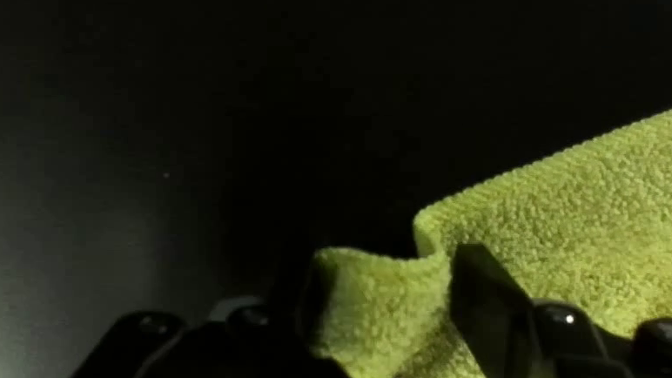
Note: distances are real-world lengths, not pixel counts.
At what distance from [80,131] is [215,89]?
0.034m

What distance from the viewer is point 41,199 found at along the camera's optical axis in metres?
0.151

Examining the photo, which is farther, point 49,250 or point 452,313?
point 452,313

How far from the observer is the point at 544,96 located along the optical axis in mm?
175

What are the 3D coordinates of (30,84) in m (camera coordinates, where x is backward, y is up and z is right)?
(-0.146, 0.025, -0.073)

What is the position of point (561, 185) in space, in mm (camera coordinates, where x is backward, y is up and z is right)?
(-177, 1, 59)

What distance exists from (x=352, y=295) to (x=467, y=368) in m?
0.038

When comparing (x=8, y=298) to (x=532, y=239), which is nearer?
(x=8, y=298)

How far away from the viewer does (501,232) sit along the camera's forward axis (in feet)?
0.577

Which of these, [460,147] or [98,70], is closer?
[98,70]

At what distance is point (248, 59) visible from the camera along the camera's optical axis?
6.16 inches

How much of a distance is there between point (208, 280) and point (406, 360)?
57 mm

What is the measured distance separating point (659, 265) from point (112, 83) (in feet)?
0.507

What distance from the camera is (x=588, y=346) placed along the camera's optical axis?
121 millimetres

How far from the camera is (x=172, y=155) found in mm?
156

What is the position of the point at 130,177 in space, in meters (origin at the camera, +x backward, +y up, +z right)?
(-0.155, 0.003, -0.051)

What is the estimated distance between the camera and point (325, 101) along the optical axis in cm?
16.3

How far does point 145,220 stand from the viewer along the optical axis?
157 millimetres

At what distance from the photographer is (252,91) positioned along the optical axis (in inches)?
6.22

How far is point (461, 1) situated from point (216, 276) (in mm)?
94

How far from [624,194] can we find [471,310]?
5.5cm
